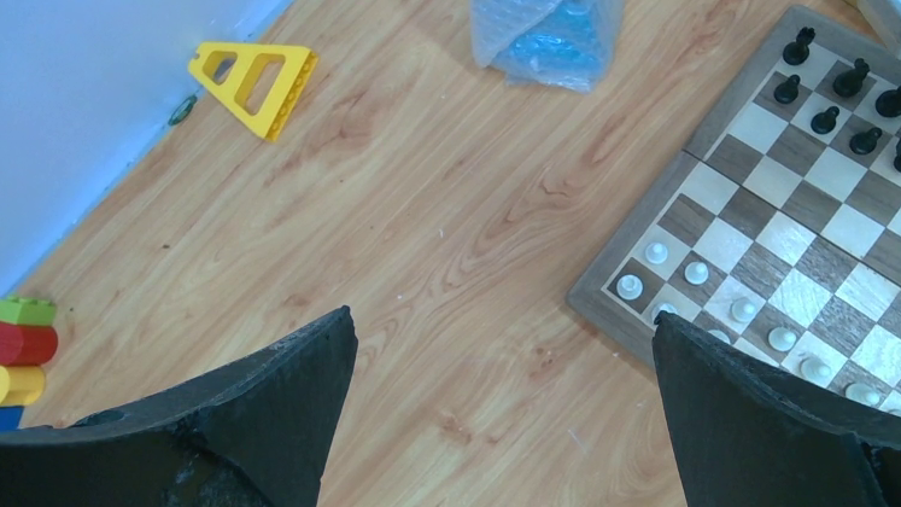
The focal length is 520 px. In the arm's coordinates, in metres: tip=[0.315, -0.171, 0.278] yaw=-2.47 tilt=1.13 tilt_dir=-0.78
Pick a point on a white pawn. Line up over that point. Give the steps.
White pawn: pixel (782, 334)
Spot straight below the gripper: (589, 360)
Offset right in the image ≈ 0.131 m
Offset up in the image ≈ 0.015 m
Image right, in the arm's axes = (cos(yaw), sin(yaw)) = (cos(-2.47), sin(-2.47)) = (-0.783, -0.622)
Image up, in the arm's axes = (-sin(yaw), cos(yaw)) = (0.622, -0.783)
Move = offset right · image right + offset up · image up = 0.131 · (-0.783, -0.622) + 0.015 · (0.622, -0.783) = (-0.093, -0.093) m
New position = tip + move = (0.315, -0.171) + (-0.093, -0.093) = (0.222, -0.264) m
Distance to move = √((-0.093)² + (-0.093)²) = 0.132 m
Lined up to begin with (within 0.02 m)? 0.132 ≥ 0.02, so no
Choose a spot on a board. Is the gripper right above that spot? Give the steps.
Board: pixel (863, 249)
Spot straight below the gripper: (589, 360)
Offset right in the image ≈ 0.187 m
Offset up in the image ≈ 0.072 m
Image right, in the arm's axes = (cos(yaw), sin(yaw)) = (cos(-2.47), sin(-2.47)) = (-0.783, -0.622)
Image up, in the arm's axes = (-sin(yaw), cos(yaw)) = (0.622, -0.783)
Move = offset right · image right + offset up · image up = 0.187 · (-0.783, -0.622) + 0.072 · (0.622, -0.783) = (-0.102, -0.173) m
New position = tip + move = (0.315, -0.171) + (-0.102, -0.173) = (0.213, -0.344) m
Distance to move = √((-0.102)² + (-0.173)²) = 0.201 m
Lined up (within 0.02 m)? 0.201 ≥ 0.02, so no
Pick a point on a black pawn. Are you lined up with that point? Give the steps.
Black pawn: pixel (849, 81)
Spot straight below the gripper: (589, 360)
Offset right in the image ≈ 0.188 m
Offset up in the image ≈ 0.189 m
Image right, in the arm's axes = (cos(yaw), sin(yaw)) = (cos(-2.47), sin(-2.47)) = (-0.783, -0.622)
Image up, in the arm's axes = (-sin(yaw), cos(yaw)) = (0.622, -0.783)
Move = offset right · image right + offset up · image up = 0.188 · (-0.783, -0.622) + 0.189 · (0.622, -0.783) = (-0.030, -0.265) m
New position = tip + move = (0.315, -0.171) + (-0.030, -0.265) = (0.285, -0.436) m
Distance to move = √((-0.030)² + (-0.265)²) = 0.267 m
Lined up (within 0.02 m)? 0.267 ≥ 0.02, so no
